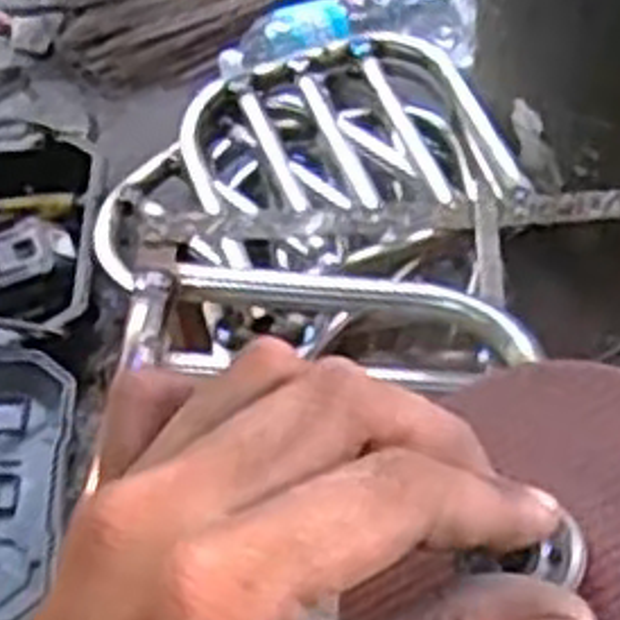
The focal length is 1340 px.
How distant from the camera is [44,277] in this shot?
1102 millimetres

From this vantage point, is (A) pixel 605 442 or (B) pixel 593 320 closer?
(A) pixel 605 442

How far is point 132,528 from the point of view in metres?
0.255

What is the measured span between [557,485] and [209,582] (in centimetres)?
10.7

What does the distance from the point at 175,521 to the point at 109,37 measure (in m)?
1.110

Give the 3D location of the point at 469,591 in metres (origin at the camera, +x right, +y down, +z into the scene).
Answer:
(0.034, 0.059, 0.283)

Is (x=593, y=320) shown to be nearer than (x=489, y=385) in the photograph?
No

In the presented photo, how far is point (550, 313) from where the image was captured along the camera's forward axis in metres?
1.130

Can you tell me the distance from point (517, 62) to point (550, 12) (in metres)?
0.077

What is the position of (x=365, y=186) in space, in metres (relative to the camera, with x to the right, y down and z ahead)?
(0.045, -0.099, 1.079)

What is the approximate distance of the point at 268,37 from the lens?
4.092 ft

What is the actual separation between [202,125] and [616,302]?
37.3cm

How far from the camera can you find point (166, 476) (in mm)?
265

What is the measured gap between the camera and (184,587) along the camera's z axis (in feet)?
0.801

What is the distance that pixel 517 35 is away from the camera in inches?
39.62

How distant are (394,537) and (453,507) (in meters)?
0.015

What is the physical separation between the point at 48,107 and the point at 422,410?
107.9 centimetres

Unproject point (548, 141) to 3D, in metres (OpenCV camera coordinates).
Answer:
(0.186, -0.131, 1.042)

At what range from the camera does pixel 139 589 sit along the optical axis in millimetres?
248

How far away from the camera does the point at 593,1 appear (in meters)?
0.914
